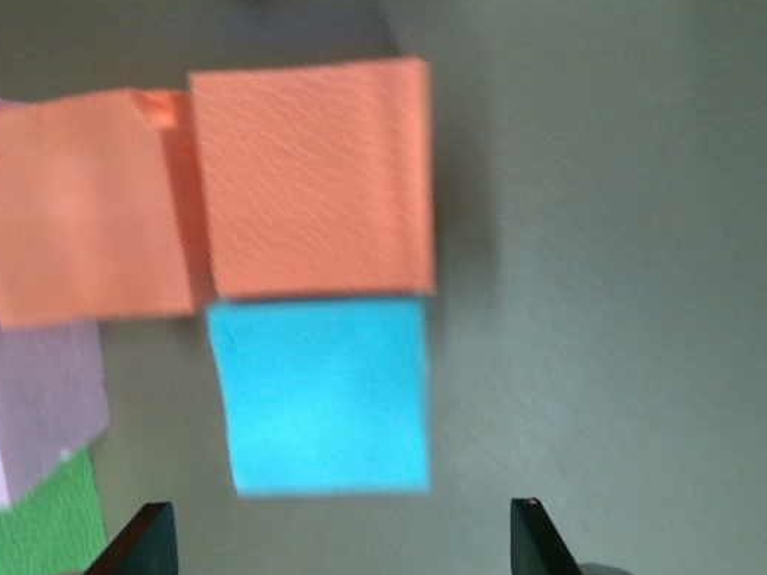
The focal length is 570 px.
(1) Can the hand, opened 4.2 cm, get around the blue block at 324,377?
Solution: no
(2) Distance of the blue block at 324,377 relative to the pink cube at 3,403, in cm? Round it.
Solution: 10 cm
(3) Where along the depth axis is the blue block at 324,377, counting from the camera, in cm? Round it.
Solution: 16 cm
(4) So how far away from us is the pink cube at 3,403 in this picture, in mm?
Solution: 174 mm
